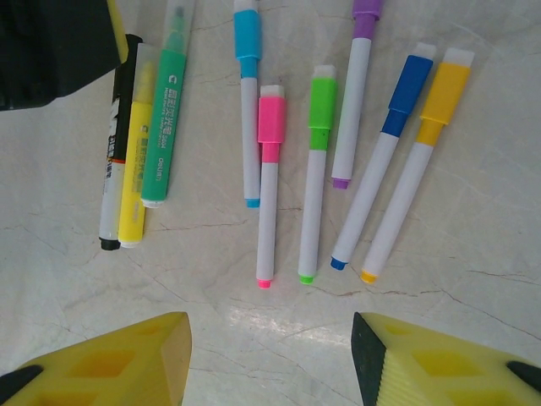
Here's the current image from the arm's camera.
From the camera's view, compared with the light blue cap @ (248, 38), is the black pen @ (114, 168) right or left?
left
Regarding the picture, is the black pen @ (114, 168) down or up from the light blue cap @ (248, 38)?
down
